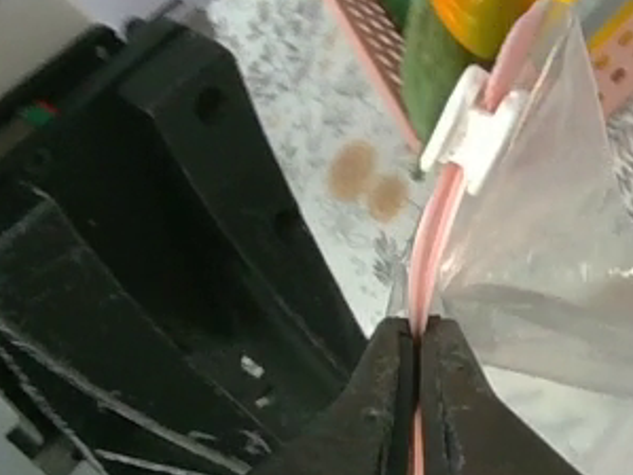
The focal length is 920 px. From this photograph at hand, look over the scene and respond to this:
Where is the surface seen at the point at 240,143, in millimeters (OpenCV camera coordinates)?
(-15, -19, 190)

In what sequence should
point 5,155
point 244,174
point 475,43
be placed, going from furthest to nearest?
point 475,43
point 244,174
point 5,155

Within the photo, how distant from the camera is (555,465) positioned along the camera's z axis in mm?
84

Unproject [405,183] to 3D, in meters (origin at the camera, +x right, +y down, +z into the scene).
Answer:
(0.052, -0.031, 0.527)

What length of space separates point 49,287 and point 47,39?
0.157ft

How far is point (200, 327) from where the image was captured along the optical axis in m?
0.22

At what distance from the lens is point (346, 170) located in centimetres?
56.8

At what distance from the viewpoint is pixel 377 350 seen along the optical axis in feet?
0.41

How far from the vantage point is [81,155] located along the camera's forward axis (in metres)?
0.18

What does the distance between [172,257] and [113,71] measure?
45mm

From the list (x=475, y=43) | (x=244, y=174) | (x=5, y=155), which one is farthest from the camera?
(x=475, y=43)

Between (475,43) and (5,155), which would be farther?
(475,43)

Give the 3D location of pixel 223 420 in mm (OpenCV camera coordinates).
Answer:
(-19, 38, 193)

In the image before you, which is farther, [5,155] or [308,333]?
[308,333]

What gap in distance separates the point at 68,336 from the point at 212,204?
0.122 ft

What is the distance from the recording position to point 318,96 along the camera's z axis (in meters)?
0.61

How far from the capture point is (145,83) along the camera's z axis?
18.0 centimetres

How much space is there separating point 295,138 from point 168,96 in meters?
0.44

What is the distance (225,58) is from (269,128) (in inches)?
18.09

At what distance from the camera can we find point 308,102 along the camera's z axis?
616 mm

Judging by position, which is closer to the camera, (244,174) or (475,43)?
(244,174)

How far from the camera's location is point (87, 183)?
185 millimetres

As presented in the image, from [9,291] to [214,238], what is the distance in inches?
1.76
